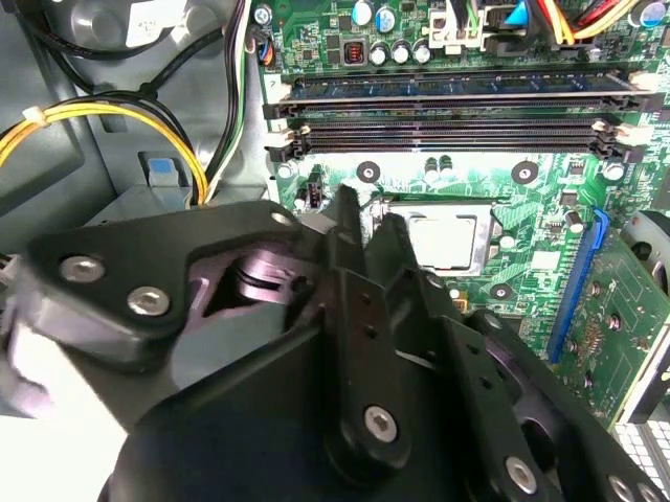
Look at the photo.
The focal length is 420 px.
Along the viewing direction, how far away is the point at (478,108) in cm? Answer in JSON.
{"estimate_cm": 18.1}

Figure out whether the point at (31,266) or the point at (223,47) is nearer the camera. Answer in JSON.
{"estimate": "point at (31,266)"}

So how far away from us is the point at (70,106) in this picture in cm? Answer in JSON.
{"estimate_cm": 14.3}

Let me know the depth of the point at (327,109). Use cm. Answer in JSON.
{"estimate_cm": 18.7}

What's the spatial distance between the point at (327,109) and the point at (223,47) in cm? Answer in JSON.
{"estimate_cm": 6.0}

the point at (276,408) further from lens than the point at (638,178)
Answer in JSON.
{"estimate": false}

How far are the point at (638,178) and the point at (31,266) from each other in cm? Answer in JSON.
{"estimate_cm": 22.9}

